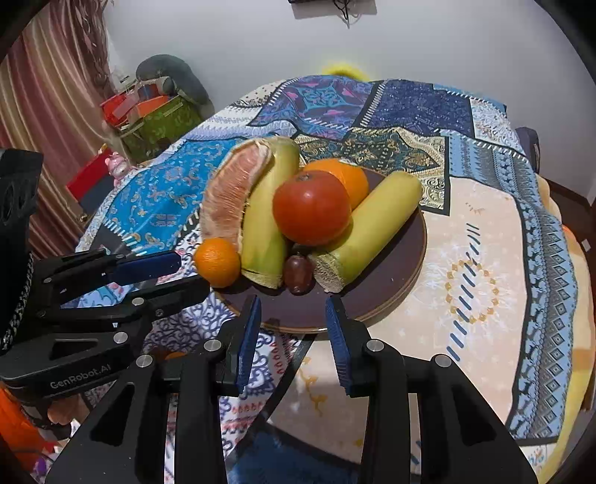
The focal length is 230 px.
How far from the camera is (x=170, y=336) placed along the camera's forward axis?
0.173 metres

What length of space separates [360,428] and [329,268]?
10.7 centimetres

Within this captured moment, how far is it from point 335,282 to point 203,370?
104 millimetres

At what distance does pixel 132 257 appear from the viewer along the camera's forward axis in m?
0.137

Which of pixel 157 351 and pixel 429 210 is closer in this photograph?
pixel 157 351

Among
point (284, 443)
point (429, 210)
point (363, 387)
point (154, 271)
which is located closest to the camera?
point (363, 387)

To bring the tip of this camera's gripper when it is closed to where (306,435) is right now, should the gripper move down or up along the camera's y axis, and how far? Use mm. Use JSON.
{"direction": "down", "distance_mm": 80}

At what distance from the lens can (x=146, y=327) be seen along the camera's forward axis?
91mm

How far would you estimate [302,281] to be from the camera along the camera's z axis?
0.520 feet

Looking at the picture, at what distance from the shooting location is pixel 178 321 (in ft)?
0.587

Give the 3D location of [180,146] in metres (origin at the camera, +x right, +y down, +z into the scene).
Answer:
(-0.237, -0.216, 0.420)

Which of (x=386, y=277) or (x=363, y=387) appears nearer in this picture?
(x=363, y=387)

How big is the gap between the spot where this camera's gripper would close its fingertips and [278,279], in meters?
0.037

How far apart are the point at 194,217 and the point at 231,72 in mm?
1342

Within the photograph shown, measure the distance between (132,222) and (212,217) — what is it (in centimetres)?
19.4

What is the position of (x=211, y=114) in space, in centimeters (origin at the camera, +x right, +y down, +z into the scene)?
(-56.4, -93.2, 136.2)

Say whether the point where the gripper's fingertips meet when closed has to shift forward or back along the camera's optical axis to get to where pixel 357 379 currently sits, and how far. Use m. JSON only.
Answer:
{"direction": "back", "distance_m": 0.065}

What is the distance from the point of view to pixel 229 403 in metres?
0.129

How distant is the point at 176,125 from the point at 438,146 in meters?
1.478

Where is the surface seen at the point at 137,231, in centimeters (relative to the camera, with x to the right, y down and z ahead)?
(-19.6, -2.0, 24.5)

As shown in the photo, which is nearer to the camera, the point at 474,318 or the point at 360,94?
the point at 474,318

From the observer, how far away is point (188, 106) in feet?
4.026

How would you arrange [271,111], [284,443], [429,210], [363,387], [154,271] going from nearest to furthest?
[363,387]
[284,443]
[154,271]
[429,210]
[271,111]

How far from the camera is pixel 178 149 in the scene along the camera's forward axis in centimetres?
41.6

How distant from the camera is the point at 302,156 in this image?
12.20 inches

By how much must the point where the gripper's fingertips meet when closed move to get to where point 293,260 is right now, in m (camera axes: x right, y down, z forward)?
(0.000, -0.027, 0.028)

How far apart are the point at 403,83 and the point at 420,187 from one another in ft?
1.376
